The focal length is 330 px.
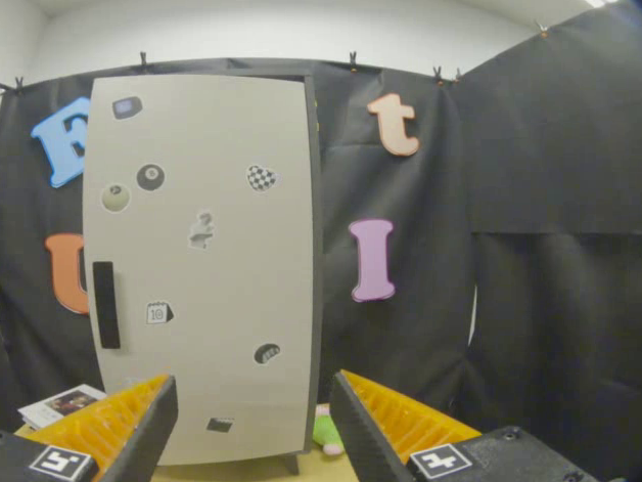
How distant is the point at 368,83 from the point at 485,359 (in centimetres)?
126.2

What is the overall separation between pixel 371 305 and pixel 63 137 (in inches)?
49.63

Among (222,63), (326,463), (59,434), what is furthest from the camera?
(222,63)

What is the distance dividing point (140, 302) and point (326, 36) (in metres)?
1.307

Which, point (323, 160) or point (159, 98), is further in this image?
point (323, 160)

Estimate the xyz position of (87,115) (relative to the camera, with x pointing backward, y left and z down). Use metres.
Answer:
(-0.820, 0.749, -0.507)

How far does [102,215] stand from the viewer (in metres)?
0.374

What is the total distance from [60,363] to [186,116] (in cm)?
102.8

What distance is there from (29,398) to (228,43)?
70.55 inches

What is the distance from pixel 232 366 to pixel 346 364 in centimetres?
76.0

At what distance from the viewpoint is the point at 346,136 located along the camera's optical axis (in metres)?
1.088

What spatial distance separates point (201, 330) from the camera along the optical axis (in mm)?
439

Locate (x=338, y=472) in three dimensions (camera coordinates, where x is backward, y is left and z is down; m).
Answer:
(-0.615, -0.089, 0.642)

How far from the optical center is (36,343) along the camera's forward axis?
0.758 metres

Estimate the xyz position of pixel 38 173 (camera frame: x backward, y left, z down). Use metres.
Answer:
(-0.787, 0.934, -0.284)

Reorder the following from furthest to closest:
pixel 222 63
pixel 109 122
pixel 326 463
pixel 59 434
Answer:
pixel 222 63
pixel 326 463
pixel 109 122
pixel 59 434

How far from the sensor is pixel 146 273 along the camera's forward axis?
0.404 meters

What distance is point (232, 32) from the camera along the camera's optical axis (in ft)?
3.406

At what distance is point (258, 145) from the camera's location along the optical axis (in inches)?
18.63

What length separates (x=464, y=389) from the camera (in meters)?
1.154

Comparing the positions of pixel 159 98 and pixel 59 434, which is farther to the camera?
pixel 159 98

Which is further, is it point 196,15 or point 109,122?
point 196,15

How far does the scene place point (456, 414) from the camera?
45.15 inches
